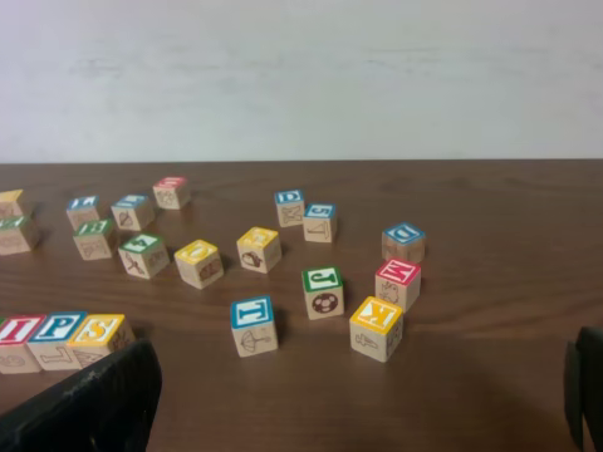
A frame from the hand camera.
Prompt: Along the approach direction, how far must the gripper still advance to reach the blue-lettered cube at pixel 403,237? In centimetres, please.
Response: Approx. 27.2 centimetres.

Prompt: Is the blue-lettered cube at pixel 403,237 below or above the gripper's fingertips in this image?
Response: In the image, the blue-lettered cube at pixel 403,237 is above the gripper's fingertips.

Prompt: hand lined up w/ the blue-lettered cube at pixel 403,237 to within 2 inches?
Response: No

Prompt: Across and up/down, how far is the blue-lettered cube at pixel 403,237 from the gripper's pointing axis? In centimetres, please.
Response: The gripper should go 4.3 centimetres right and 10.0 centimetres down.

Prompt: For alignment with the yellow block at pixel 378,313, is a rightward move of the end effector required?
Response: Yes

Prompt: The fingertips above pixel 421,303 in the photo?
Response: No.

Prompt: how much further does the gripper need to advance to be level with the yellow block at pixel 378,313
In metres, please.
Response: Around 0.174 metres forward.

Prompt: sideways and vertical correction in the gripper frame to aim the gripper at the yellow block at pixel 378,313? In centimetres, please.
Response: The alignment correction needed for the yellow block at pixel 378,313 in the end effector's frame is 1.5 centimetres right and 11.3 centimetres down.

